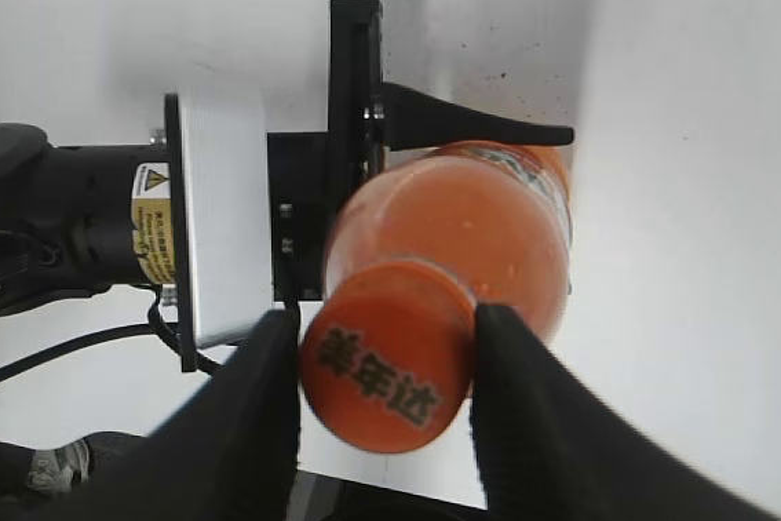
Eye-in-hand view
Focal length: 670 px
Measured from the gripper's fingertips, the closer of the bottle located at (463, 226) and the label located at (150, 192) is the bottle.
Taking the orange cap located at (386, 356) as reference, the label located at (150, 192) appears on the left side in the photo.
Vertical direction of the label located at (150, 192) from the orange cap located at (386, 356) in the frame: up
